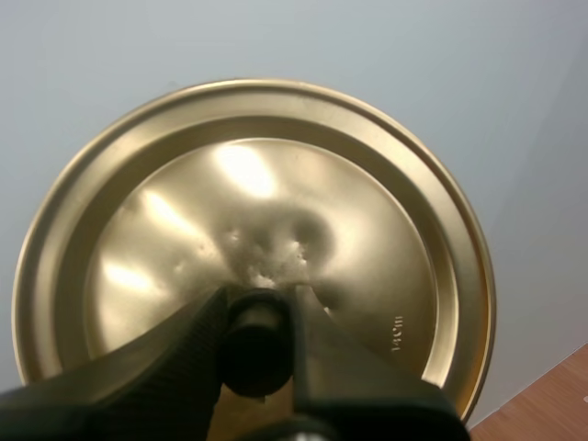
Query: Work out whether the surface at (249, 337) or the pale wall at (514, 92) is the more distant one. Answer in a sentence.
Result: The pale wall at (514, 92) is farther.
Query: nearer the camera? the surface at (565, 419) or the surface at (322, 52)
Answer in a sentence.
Result: Pretty sure it's the surface at (322, 52).
Query: Which of the surface at (440, 63) or the surface at (170, 39) is the shorter distance from the camera? Answer in a sentence.
Result: It's the surface at (170, 39).
Query: From this vantage point, how far off is the surface at (540, 126)? Round it. Tell me briefly.
Result: 44cm or so.
Query: 20cm — is the surface at (27, 105) closer than that to the camera? Write 1 for yes and 0 for no.
Result: 0
Query: Between the surface at (322, 52) and the pale wall at (514, 92), what's the distance? Round it. Tell me briefly.
Result: approx 24cm
